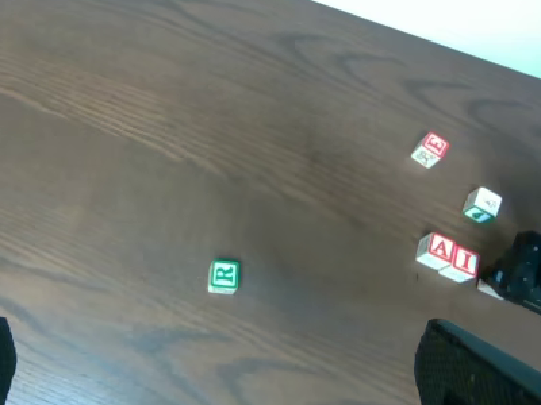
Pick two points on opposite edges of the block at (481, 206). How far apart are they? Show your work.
True size: about 4.2 cm
Opposite edges: (475, 220), (490, 190)
Size in the image = sqrt((490 - 475)^2 + (220 - 190)^2) = 34 px
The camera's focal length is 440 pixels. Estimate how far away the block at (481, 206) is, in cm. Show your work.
Depth = focal length * true size / size in the image = 440 * 4.2 / 34 = 54.4 cm
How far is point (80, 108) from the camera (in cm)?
57.9
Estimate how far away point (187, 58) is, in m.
0.628
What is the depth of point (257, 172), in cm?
56.3
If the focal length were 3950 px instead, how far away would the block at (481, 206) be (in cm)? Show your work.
Depth = focal length * true size / size in the image = 3950 * 4.2 / 34 = 487.9 cm
